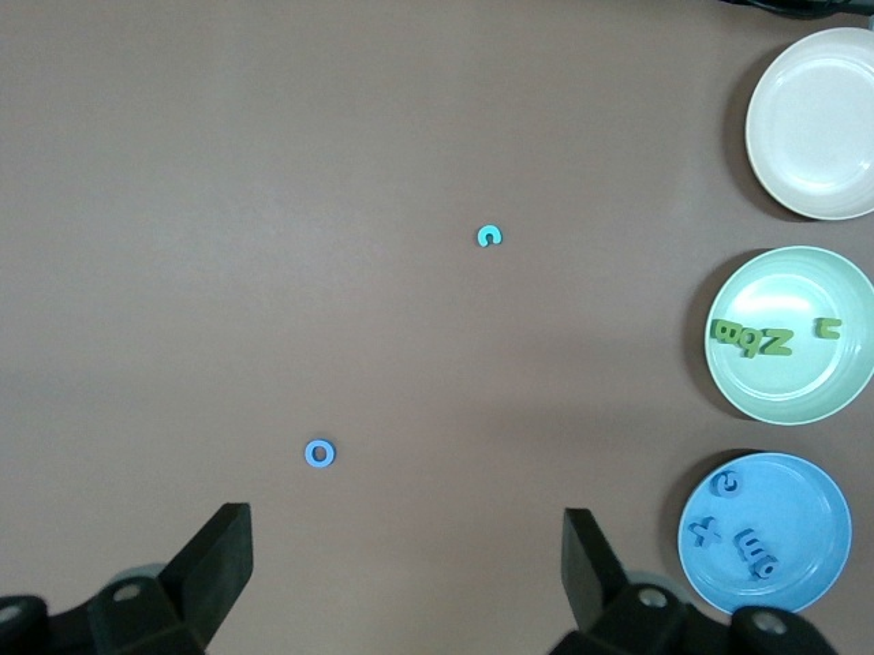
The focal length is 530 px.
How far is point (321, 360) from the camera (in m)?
0.599
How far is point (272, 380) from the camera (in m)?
0.600
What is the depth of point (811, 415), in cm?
58.8
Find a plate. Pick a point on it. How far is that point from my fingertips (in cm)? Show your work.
Where the fingertips would meet: pixel (408, 533), depth ≈ 16.4 cm
Plate: pixel (811, 105), depth ≈ 57.7 cm
Ahead = object depth − fingertip depth = 57.7 − 16.4 = 41.3 cm
Right of the fingertips ≈ 41.8 cm
Down from the fingertips ≈ -31.3 cm
Total distance = √(ahead² + right² + down²) = √(41.3² + 41.8² + (-31.3)²) = 66.6 cm
